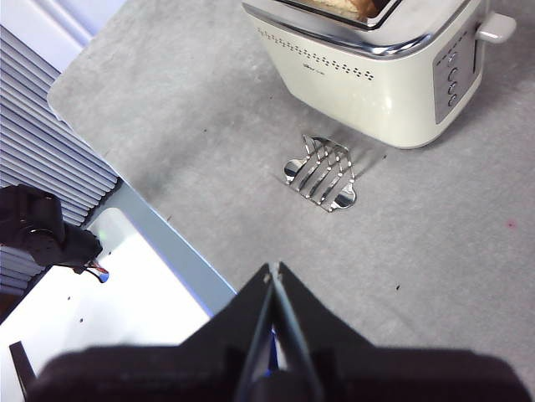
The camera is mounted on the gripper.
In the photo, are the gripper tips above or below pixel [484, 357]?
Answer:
Above
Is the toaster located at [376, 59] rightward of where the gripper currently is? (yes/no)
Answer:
Yes
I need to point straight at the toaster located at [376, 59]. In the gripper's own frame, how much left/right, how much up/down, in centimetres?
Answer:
8.9 centimetres to the right, 6.7 centimetres up
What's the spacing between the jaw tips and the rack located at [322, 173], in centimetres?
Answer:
About 38.8 centimetres
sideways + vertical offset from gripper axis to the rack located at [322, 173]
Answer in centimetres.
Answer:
6.4 centimetres to the right, 7.7 centimetres down
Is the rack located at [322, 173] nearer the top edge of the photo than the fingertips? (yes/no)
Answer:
Yes
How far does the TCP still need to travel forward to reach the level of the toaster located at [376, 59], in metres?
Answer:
About 0.247 metres
